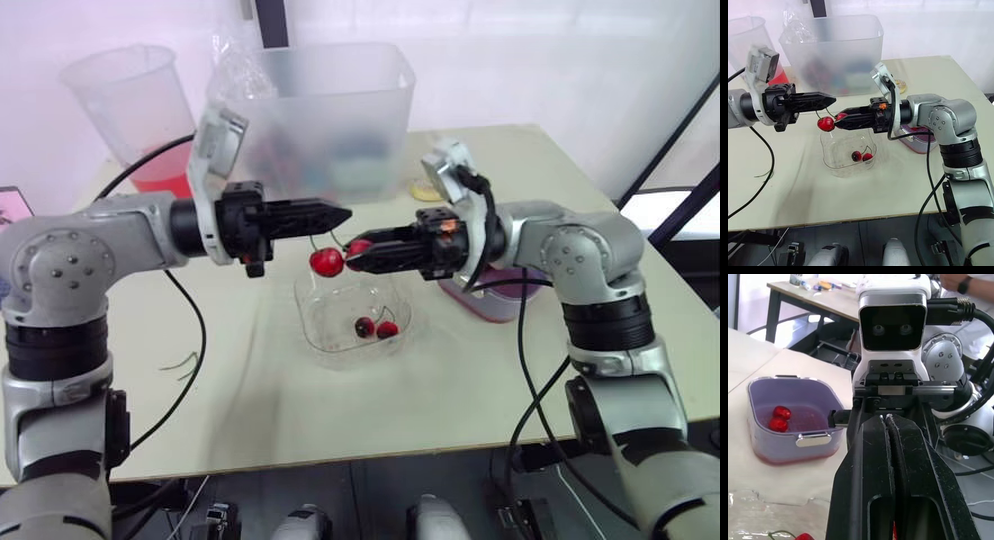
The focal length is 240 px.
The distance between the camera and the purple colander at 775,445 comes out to 328 mm.
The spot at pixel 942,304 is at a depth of 145 mm.
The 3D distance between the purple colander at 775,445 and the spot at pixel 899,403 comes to 222 mm.
